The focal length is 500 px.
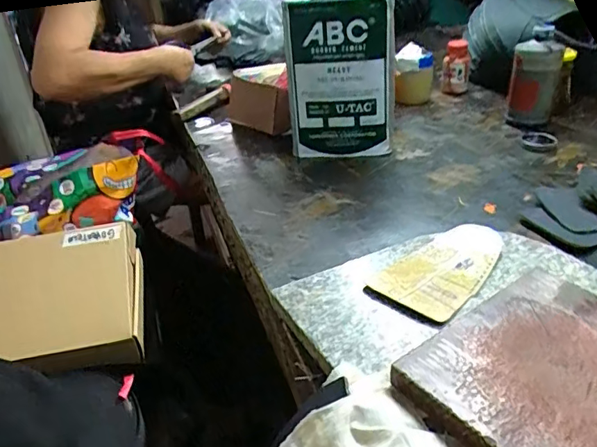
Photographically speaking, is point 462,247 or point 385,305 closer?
point 385,305

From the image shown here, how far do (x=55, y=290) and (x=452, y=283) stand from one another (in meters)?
0.673

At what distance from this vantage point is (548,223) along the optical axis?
22.56 inches

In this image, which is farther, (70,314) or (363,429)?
(70,314)

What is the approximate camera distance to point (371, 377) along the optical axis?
0.364m

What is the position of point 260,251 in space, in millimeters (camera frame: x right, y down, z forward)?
(-42, 31, 563)

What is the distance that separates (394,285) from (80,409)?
0.424 metres

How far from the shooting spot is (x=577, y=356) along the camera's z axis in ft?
1.141

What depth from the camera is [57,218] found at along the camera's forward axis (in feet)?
3.019

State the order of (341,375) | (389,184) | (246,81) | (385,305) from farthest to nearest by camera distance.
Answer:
(246,81)
(389,184)
(385,305)
(341,375)

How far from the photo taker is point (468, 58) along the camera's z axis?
1008mm

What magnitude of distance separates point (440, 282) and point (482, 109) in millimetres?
615

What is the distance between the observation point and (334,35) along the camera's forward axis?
71.4 centimetres

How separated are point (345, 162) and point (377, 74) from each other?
0.135m

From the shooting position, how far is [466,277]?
46.9cm

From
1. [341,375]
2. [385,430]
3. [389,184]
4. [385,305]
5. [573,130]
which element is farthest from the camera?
[573,130]

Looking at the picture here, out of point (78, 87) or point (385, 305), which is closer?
point (385, 305)

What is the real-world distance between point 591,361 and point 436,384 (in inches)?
4.31

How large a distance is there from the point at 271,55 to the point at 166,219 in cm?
88.4

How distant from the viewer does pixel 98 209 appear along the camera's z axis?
0.969m

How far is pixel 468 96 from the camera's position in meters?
1.027

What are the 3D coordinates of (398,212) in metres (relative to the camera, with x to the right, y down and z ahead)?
(0.125, -0.013, 0.629)

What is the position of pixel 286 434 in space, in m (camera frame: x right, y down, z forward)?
(-0.009, 0.155, 0.371)
